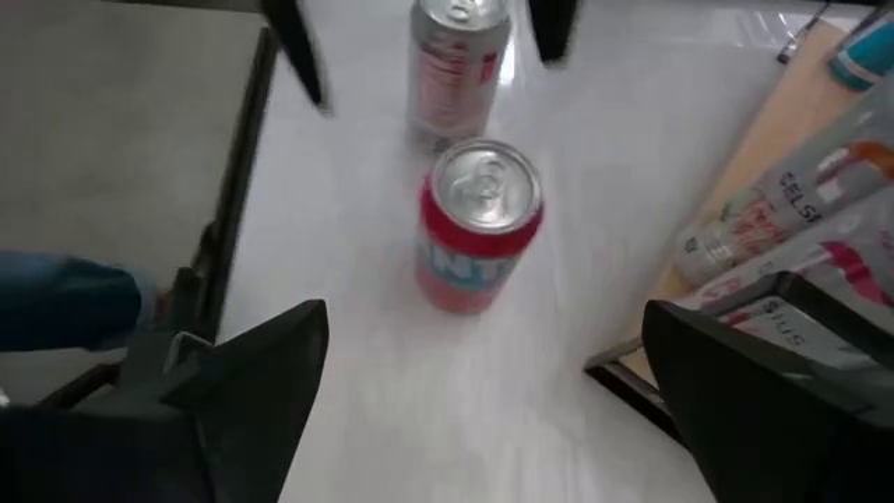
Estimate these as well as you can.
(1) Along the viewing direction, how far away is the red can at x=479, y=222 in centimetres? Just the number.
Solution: 22
